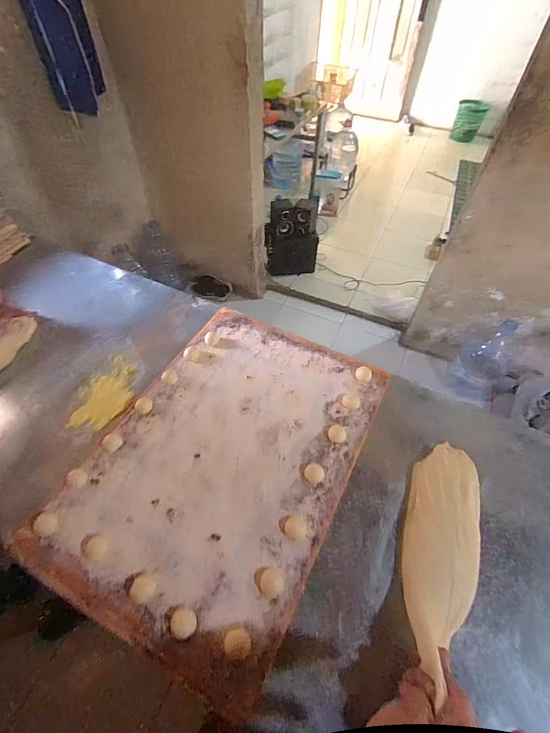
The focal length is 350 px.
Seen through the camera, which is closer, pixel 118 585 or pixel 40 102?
pixel 118 585

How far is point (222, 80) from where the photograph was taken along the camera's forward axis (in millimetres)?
1500

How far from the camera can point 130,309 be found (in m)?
0.890

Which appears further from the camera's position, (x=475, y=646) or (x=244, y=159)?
(x=244, y=159)

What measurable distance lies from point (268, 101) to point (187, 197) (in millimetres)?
798

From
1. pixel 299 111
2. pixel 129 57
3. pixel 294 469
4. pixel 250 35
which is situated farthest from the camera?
pixel 299 111

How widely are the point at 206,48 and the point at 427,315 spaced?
157.4 cm

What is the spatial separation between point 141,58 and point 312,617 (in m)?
2.106

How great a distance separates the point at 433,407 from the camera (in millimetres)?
716

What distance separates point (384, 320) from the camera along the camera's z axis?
7.067 ft

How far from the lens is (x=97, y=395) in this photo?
0.725 metres

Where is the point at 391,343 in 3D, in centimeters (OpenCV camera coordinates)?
(72.2, -14.3, 213.8)

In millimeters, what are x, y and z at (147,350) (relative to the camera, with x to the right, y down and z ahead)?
(-299, -38, 811)

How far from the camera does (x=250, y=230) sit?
76.96 inches

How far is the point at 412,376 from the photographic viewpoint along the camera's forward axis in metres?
2.113

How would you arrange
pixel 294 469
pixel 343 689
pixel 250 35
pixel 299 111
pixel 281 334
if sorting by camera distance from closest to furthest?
pixel 343 689
pixel 294 469
pixel 281 334
pixel 250 35
pixel 299 111

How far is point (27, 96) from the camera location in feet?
4.617

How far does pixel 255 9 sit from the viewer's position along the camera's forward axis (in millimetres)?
1280

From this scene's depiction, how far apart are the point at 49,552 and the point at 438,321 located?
186.2cm

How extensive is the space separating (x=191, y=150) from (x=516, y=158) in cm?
145.8

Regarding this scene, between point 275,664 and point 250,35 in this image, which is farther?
point 250,35

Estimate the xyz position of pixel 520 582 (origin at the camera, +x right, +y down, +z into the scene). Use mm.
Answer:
(390, 344, 551)

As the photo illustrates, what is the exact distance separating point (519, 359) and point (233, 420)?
1604 mm
